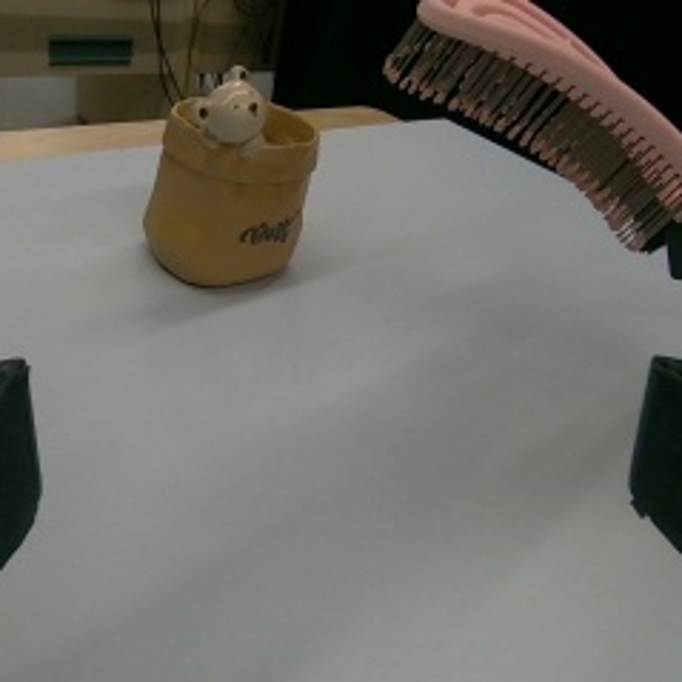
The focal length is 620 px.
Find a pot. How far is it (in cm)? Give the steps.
Position in the image: (232, 206)
Edges: (206, 288), (255, 85)
Apparent size = sqrt((255 - 206)**2 + (288 - 85)**2) = 209 px
Actual size ~ 10.1 cm
Depth = focal length * actual size / apparent size = 620 * 10.1 / 209 = 30.0 cm
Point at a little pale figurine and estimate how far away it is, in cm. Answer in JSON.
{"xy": [232, 109], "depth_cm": 26.4}
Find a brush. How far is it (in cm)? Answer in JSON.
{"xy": [549, 109], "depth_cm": 19.6}
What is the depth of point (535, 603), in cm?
21.2
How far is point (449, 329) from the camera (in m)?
0.342
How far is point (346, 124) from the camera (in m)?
0.657
